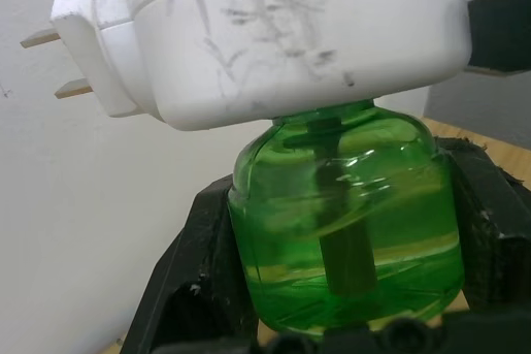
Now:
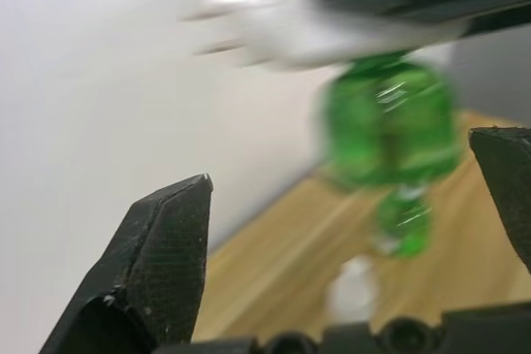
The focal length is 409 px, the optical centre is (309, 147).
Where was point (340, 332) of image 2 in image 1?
on the gripper
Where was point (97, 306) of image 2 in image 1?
on the gripper
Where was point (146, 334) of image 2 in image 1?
on the gripper
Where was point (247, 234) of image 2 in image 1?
hidden
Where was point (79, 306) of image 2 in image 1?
on the gripper
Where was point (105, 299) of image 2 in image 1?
on the gripper
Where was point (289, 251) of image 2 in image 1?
hidden
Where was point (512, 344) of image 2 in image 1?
on the gripper
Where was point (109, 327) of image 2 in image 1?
on the gripper
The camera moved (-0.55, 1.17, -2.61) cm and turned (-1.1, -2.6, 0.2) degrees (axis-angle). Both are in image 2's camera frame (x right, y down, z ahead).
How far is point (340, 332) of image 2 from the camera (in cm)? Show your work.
In image 1: it moves with the camera, so can't triangulate
Depth ≈ 5.8 cm
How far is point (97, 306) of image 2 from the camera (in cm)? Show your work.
In image 1: it moves with the camera, so can't triangulate
Depth ≈ 6.1 cm
